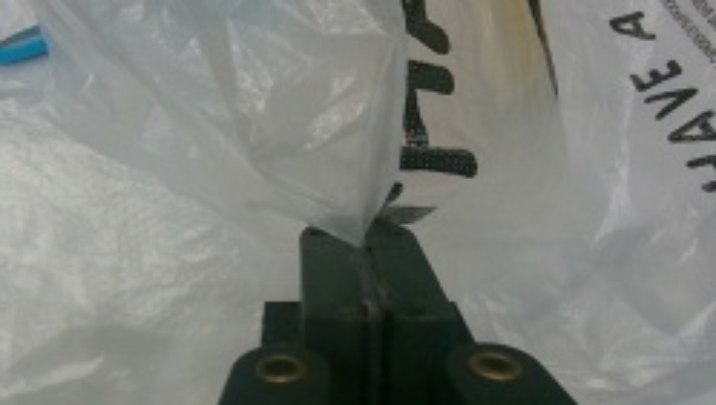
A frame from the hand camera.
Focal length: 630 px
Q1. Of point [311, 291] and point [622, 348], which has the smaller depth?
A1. point [311, 291]

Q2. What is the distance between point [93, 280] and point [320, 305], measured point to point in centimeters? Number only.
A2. 15.6

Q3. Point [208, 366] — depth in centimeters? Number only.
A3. 20.7

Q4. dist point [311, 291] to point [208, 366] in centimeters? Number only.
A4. 13.3

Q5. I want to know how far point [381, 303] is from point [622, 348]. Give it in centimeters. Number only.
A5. 15.2

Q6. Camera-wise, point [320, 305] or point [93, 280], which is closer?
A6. point [320, 305]

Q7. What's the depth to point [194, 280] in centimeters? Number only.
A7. 21.2

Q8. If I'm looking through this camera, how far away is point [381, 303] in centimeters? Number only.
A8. 8.7

